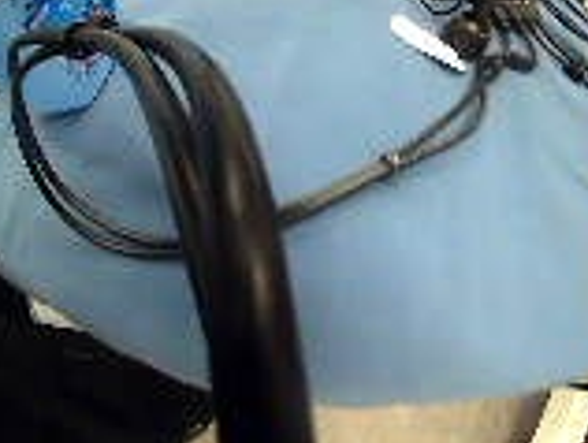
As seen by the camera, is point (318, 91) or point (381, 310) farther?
point (318, 91)

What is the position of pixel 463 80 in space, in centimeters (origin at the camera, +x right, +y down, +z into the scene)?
(10.0, -8.8, 14.5)

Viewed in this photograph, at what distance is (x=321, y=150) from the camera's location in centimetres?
12.9

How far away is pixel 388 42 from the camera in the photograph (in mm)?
159

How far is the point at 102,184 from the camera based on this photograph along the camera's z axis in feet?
0.437

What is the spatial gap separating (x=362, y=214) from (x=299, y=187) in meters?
0.029

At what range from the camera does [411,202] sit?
116mm

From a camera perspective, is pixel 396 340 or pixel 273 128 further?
pixel 273 128

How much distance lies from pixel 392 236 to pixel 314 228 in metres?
0.032

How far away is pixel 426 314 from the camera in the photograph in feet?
0.324

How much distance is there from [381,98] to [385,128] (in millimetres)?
21

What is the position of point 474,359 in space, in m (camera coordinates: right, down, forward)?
(0.068, 0.054, 0.090)

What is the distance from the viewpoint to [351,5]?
17.9 cm

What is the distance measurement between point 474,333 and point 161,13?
11.76 inches

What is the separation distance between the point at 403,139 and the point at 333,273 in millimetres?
74

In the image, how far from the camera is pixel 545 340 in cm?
8.6

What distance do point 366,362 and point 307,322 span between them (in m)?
0.027

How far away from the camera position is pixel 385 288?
10.4 cm

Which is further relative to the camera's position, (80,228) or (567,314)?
(80,228)

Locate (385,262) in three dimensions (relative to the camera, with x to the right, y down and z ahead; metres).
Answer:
(0.035, 0.016, 0.108)

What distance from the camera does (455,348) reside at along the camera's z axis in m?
0.092
